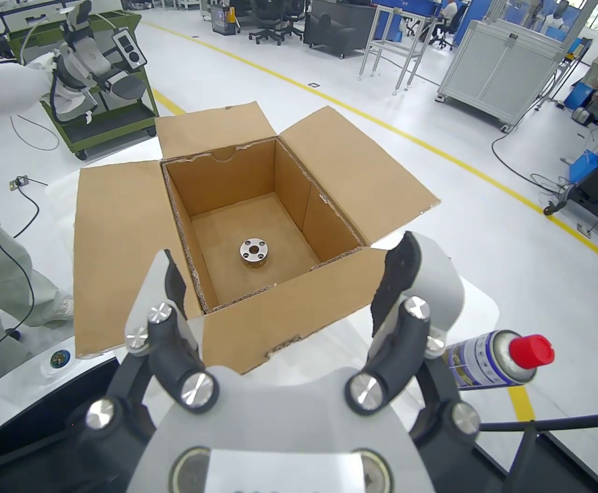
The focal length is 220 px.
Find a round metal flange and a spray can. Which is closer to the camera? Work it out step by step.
Round metal flange: pixel (254, 249), depth ≈ 45.8 cm
Spray can: pixel (499, 358), depth ≈ 23.5 cm
Comparison: 23.5 < 45.8
Answer: spray can
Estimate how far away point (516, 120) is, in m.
2.314
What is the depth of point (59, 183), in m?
0.565
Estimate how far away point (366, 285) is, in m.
0.210
